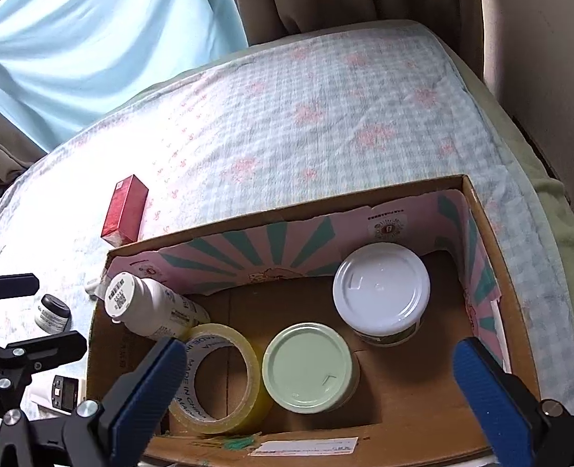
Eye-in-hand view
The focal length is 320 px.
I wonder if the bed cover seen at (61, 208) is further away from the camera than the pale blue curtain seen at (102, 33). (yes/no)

no

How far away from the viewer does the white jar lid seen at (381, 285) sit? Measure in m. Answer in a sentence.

In camera coordinates, the white jar lid seen at (381, 285) has a depth of 0.209 metres.

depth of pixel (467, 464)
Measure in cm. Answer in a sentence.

Looking through the camera, pixel (467, 464) is about 10.2 centimetres away.

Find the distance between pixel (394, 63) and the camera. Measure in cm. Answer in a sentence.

The camera is separated from pixel (394, 63) by 43.6 centimetres.

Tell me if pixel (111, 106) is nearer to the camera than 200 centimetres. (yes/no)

yes

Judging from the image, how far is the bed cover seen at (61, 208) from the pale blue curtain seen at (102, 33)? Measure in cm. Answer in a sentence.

The Euclidean distance from the bed cover seen at (61, 208) to the pale blue curtain seen at (102, 33) measures 62.1 centimetres.

